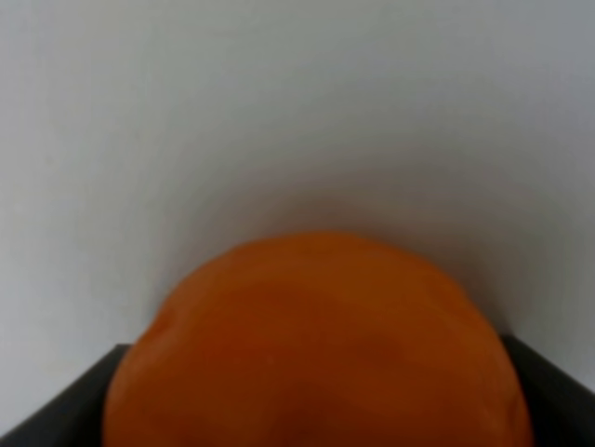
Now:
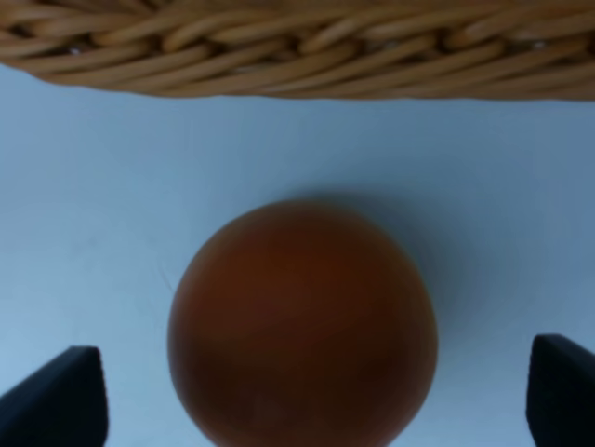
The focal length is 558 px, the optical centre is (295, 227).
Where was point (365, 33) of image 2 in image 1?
out of view
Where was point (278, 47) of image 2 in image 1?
out of view
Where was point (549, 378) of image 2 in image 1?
on the gripper
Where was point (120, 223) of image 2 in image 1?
out of view
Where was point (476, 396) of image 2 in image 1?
out of view
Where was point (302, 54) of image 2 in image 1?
out of view
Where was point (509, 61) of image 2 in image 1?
out of view
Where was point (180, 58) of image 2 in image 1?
out of view
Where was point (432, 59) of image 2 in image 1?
out of view
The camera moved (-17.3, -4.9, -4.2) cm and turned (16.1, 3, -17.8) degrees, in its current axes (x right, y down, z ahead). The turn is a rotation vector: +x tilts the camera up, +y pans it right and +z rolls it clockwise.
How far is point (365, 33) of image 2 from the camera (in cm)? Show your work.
In image 1: out of view, so can't triangulate
Estimated depth ≈ 9.1 cm
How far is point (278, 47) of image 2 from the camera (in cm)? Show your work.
In image 1: out of view, so can't triangulate
Estimated depth ≈ 9.3 cm
